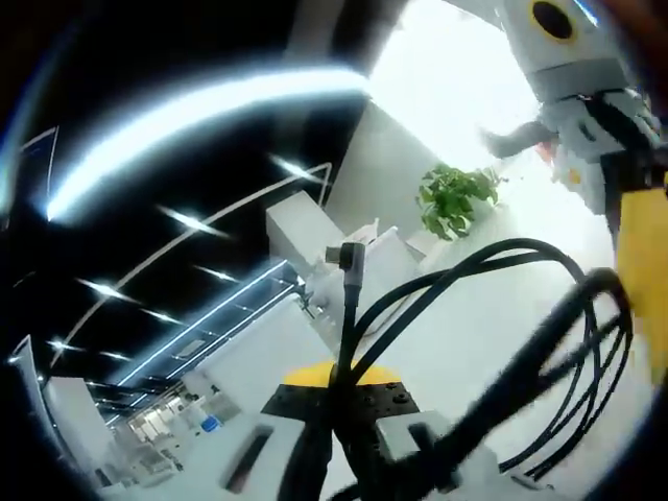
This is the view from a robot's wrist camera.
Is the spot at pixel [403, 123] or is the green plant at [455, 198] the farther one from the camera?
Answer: The spot at pixel [403, 123].
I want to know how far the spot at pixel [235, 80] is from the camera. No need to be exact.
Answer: 1.3 m.
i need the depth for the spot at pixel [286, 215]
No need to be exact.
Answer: 3.2 m.
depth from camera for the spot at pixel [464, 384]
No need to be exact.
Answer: 0.2 m.
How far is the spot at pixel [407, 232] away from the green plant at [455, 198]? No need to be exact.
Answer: 2.5 m.
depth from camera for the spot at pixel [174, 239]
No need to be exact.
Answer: 2.2 m.
